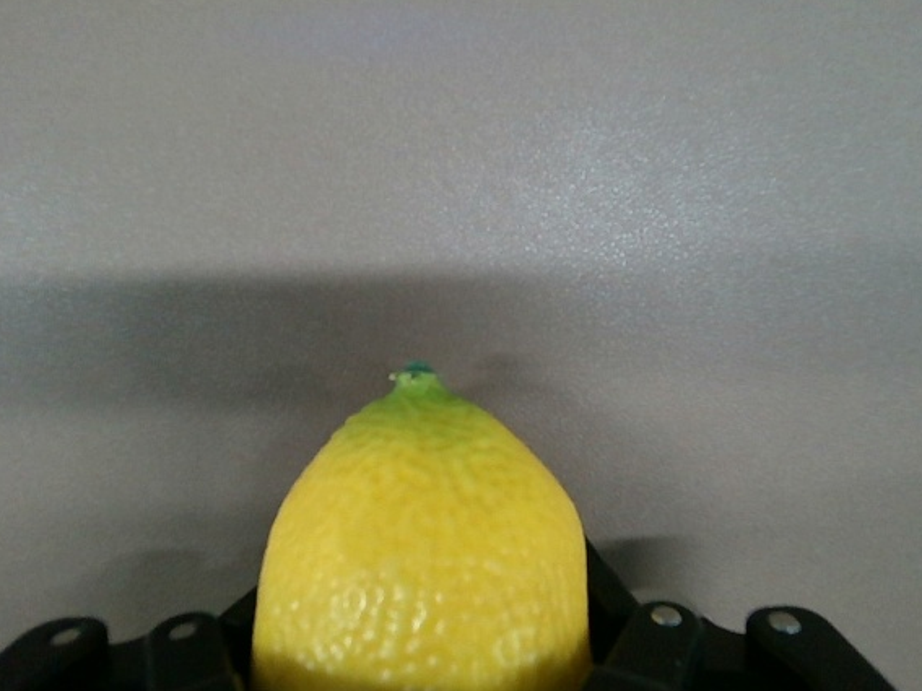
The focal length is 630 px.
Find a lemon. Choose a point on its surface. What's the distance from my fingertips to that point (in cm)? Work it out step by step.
Where the fingertips would meet: at (451, 547), depth ≈ 16.4 cm
Lemon: at (421, 579), depth ≈ 9.3 cm
Forward = object depth − fingertip depth = 9.3 − 16.4 = -7.1 cm
Right of the fingertips ≈ 0.0 cm
Down from the fingertips ≈ -2.1 cm
Total distance = √(forward² + right² + down²) = √((-7.1)² + 0.0² + (-2.1)²) = 7.4 cm
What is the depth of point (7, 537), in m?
0.143
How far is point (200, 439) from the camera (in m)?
0.143
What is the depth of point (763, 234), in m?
0.144
